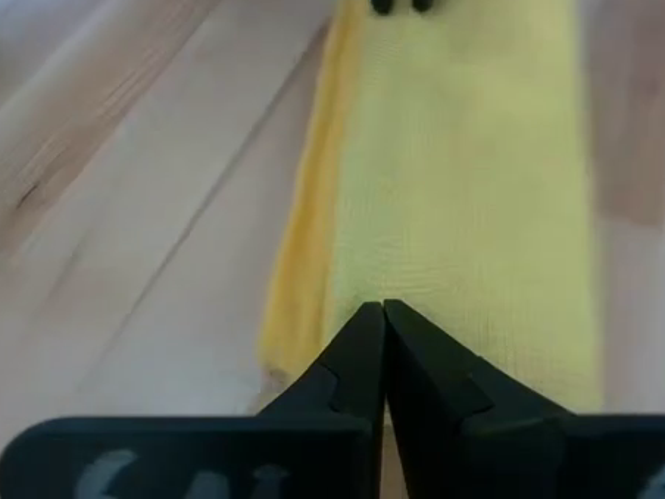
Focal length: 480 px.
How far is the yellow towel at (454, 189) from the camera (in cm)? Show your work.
True size ≈ 8.8 cm
Endpoints: (297, 189), (589, 189)
Size in the image = 589 - 297 = 292 px
Depth = focal length · true size / size in the image = 480 · 8.8 / 292 = 14.5 cm
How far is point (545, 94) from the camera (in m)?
0.154
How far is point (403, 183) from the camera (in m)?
0.140
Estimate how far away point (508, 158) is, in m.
0.143
